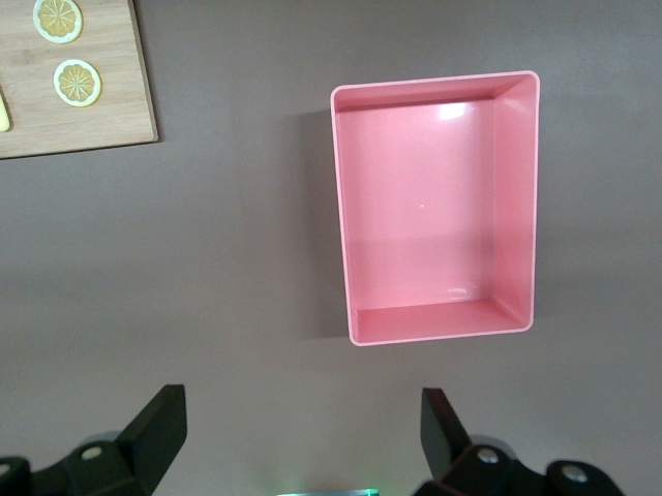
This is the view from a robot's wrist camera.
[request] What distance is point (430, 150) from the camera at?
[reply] around 56.6 cm
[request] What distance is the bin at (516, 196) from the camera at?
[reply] around 52.0 cm
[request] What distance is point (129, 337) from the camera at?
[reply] around 62.0 cm
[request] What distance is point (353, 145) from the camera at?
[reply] around 56.3 cm
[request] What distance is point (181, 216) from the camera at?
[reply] around 58.0 cm
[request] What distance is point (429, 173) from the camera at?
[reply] around 57.3 cm
